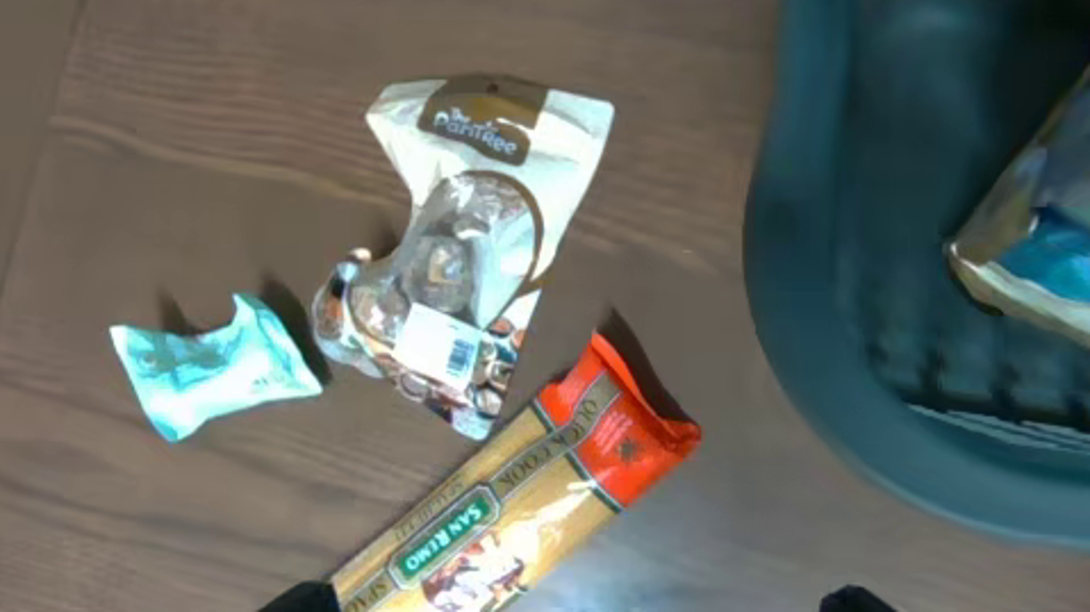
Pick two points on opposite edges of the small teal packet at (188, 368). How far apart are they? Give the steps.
True size ~ 10.9 cm
Edge pixels: (133, 387), (289, 336)
Apparent size = sqrt((289 - 133)**2 + (387 - 336)**2) = 164 px
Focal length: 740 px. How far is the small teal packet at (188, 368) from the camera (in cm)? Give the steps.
Depth = focal length * true size / apparent size = 740 * 10.9 / 164 = 49.2 cm
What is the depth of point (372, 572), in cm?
45.1
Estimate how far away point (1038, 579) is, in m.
0.41
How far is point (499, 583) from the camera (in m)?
0.43
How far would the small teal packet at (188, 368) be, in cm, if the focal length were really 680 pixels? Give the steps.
Depth = focal length * true size / apparent size = 680 * 10.9 / 164 = 45.2 cm
